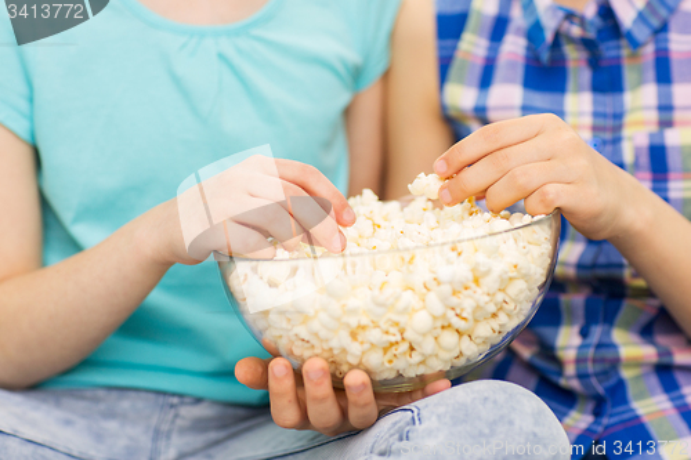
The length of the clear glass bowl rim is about 0.24 meters.
